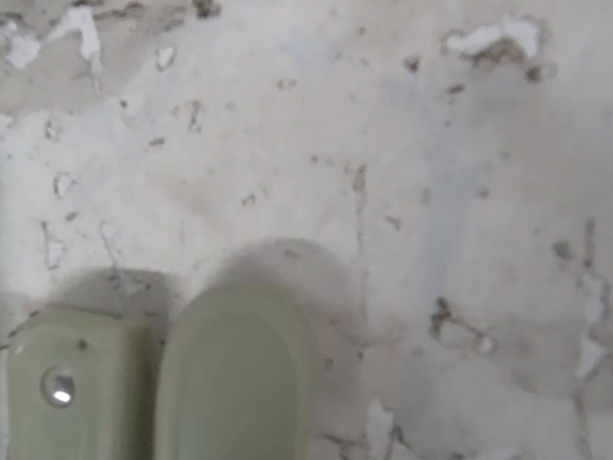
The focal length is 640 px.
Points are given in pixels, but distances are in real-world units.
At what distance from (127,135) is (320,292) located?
0.038 metres

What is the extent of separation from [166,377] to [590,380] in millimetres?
59

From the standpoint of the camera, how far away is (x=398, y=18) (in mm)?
97

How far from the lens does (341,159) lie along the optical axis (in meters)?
0.097

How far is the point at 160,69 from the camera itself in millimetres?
99

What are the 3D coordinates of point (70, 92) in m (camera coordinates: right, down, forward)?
(-0.038, -0.020, 0.100)

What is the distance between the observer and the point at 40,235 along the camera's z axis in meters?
0.101

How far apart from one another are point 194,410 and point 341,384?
2.3 centimetres

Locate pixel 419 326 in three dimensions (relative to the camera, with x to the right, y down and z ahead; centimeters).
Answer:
(1.6, 1.3, 9.6)

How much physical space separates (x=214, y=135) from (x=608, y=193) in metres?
0.055

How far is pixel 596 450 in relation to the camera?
0.308 ft

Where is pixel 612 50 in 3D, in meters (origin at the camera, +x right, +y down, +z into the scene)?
(0.039, -0.022, 0.094)

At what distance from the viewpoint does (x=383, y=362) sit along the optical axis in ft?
0.316

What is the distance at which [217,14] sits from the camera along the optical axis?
9.9 cm

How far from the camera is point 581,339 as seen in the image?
94mm

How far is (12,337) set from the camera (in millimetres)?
102

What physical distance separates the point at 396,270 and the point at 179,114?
0.129 ft
